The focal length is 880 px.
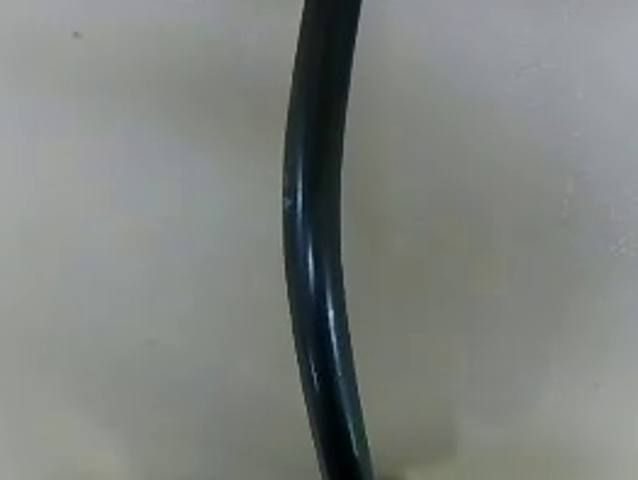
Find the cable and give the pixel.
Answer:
[305, 198]

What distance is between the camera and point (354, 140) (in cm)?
13.9

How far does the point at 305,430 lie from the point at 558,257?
52mm

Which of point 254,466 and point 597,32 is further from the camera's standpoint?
point 254,466

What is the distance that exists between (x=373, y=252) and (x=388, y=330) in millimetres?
14

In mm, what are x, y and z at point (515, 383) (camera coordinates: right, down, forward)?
(33, 24, 146)

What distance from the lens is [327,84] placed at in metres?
0.115

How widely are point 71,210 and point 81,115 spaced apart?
0.016 meters

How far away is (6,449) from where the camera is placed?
0.512 feet

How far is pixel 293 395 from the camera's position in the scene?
0.149 m

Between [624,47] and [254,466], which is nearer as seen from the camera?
[624,47]

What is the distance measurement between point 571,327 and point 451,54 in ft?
0.161

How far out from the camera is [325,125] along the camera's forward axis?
0.115 meters

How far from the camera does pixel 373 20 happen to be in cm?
13.4

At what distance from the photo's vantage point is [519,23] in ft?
0.435

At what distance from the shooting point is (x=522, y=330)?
14.4 centimetres

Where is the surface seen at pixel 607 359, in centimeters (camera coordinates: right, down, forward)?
(4.9, 2.0, 14.4)
